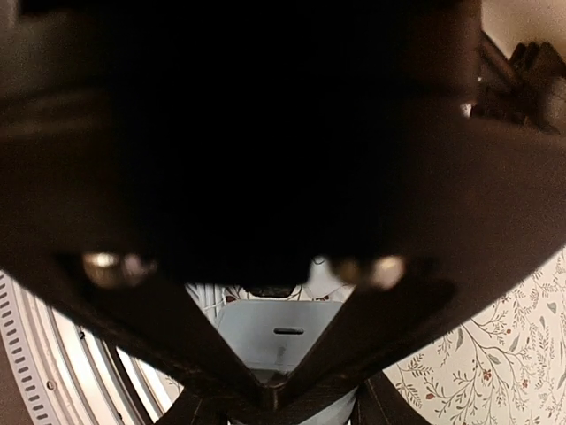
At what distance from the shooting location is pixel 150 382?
0.246 metres

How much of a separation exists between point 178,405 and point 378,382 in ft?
0.175

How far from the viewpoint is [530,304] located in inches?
12.85

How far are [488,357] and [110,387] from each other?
1.431 ft

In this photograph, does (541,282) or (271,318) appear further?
(541,282)

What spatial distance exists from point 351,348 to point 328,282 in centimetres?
24.1

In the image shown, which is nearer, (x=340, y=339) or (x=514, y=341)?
(x=340, y=339)

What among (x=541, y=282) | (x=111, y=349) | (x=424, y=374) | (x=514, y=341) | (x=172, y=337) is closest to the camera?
(x=172, y=337)

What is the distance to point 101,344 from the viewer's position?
24.8 centimetres

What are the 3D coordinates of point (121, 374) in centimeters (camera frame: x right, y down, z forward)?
(-16.5, 16.6, 24.5)

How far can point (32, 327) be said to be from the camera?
0.231 m

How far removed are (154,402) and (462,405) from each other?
0.348 metres

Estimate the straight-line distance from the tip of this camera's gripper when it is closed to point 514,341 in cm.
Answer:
39.8

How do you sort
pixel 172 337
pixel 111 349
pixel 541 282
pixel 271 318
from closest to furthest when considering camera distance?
pixel 172 337
pixel 271 318
pixel 111 349
pixel 541 282

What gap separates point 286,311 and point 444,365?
0.313m

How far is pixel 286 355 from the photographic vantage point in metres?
0.066

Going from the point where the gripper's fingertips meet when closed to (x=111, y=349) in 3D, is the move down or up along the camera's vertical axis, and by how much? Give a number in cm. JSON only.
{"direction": "down", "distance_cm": 9.0}

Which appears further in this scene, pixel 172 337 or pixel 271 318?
pixel 271 318

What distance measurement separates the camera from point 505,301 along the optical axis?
322 mm

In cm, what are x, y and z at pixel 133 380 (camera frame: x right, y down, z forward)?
(-15.4, 17.3, 24.8)

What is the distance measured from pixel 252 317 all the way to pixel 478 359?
36.2cm

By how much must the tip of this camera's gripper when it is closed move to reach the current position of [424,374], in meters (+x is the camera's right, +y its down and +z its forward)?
(0.156, 0.129, 0.185)

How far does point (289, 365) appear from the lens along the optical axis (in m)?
0.063

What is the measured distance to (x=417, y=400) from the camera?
10.45 inches

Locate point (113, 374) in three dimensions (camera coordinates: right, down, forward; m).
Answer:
(-0.171, 0.163, 0.238)

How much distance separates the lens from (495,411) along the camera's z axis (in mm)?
265

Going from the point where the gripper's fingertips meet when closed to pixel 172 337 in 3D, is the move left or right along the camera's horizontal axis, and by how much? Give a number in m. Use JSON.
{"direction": "left", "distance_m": 0.019}
